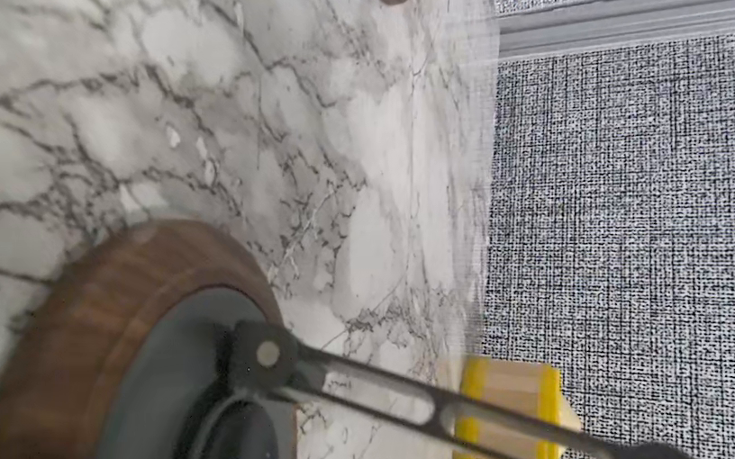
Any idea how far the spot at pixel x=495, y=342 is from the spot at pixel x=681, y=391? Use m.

0.157

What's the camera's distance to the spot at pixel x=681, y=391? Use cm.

61.1

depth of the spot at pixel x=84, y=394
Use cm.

7.2

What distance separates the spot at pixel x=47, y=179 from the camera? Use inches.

3.0

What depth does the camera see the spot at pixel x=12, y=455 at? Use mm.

65

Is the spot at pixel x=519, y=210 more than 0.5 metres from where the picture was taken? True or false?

True

